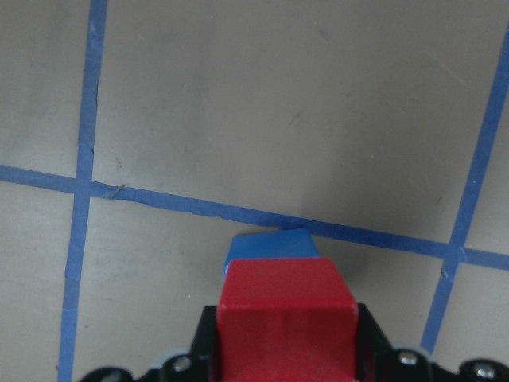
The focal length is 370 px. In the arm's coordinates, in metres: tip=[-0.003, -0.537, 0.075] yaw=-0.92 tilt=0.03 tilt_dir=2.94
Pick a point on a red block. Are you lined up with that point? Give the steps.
Red block: pixel (286, 319)
Going straight down, the gripper lands at: (284, 326)
Error right in the picture ≈ 0.000 m
Error up in the picture ≈ 0.020 m
Picture right, in the arm's axes = (cos(yaw), sin(yaw)) = (cos(-0.92), sin(-0.92)) = (0.606, -0.796)
Picture up, in the arm's axes = (-sin(yaw), cos(yaw)) = (0.796, 0.606)
Move = error right * picture right + error up * picture up = 0.000 * (0.606, -0.796) + 0.020 * (0.796, 0.606) = (0.016, 0.012) m
Target = tip + move = (-0.003, -0.537) + (0.016, 0.012) = (0.013, -0.525) m
Distance to move = sqrt(0.016^2 + 0.012^2) = 0.02000 m
Lined up (within 0.02 m)? 0.02000 >= 0.02, so no
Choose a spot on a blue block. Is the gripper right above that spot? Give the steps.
Blue block: pixel (270, 246)
Going straight down, the gripper lands at: (284, 326)
Error right in the picture ≈ -0.005 m
Error up in the picture ≈ 0.023 m
Picture right, in the arm's axes = (cos(yaw), sin(yaw)) = (cos(-0.92), sin(-0.92)) = (0.606, -0.796)
Picture up, in the arm's axes = (-sin(yaw), cos(yaw)) = (0.796, 0.606)
Move = error right * picture right + error up * picture up = -0.005 * (0.606, -0.796) + 0.023 * (0.796, 0.606) = (0.015, 0.018) m
Target = tip + move = (-0.003, -0.537) + (0.015, 0.018) = (0.012, -0.519) m
Distance to move = sqrt(0.015^2 + 0.018^2) = 0.023 m
Lined up (within 0.02 m)? 0.023 >= 0.02, so no
